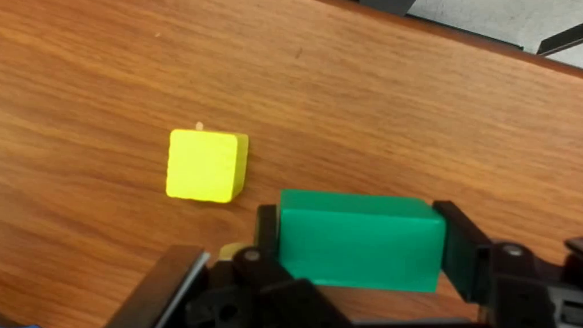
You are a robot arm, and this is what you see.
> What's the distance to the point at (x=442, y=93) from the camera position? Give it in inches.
8.2 inches
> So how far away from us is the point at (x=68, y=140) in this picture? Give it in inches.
8.7 inches
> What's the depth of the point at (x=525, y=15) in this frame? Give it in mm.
928 millimeters
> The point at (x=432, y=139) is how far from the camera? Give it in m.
0.210 meters
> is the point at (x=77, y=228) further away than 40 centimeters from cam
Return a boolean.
false
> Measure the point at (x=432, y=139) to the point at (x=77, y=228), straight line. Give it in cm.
19.2 centimeters
